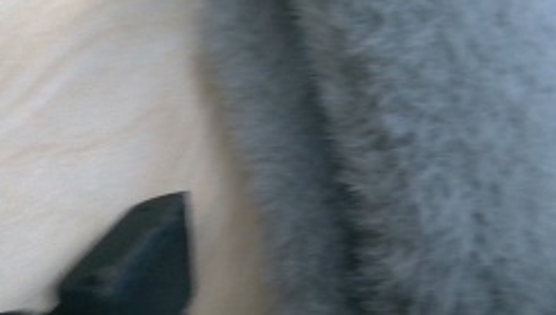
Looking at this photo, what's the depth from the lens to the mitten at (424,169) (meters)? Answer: 0.081 meters
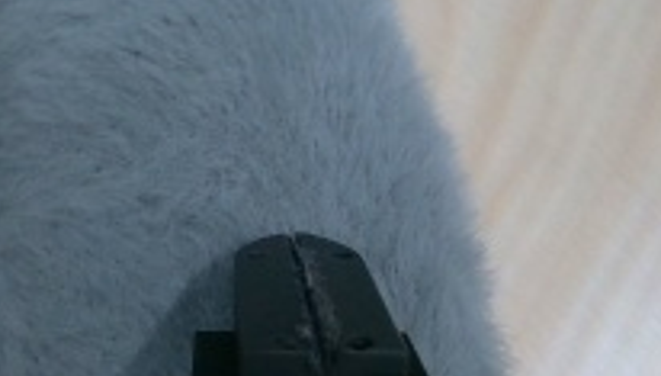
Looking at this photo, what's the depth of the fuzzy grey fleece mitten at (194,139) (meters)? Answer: 0.120 meters
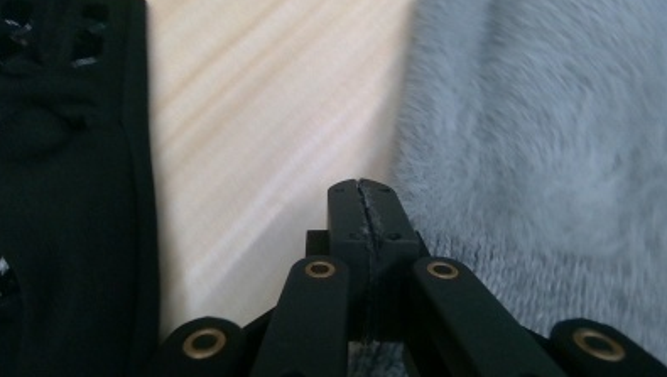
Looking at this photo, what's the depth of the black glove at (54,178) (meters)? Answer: 0.123 meters
